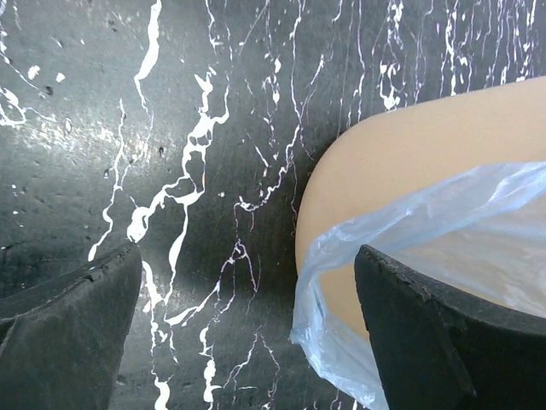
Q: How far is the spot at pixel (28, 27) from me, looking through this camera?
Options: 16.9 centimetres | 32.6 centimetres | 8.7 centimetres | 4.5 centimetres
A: 16.9 centimetres
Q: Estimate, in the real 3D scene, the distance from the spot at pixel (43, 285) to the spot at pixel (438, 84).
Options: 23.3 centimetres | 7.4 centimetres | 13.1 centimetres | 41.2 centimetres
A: 41.2 centimetres
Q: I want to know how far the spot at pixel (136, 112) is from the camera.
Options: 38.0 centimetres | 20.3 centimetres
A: 20.3 centimetres
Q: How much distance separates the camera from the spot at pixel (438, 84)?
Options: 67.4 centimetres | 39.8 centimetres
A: 39.8 centimetres
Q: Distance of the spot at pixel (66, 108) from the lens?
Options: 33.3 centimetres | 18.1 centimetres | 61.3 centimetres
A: 18.1 centimetres
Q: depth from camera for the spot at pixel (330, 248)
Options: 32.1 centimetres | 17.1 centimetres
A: 17.1 centimetres
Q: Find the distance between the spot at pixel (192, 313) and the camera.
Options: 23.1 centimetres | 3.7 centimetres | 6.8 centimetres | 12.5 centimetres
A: 23.1 centimetres
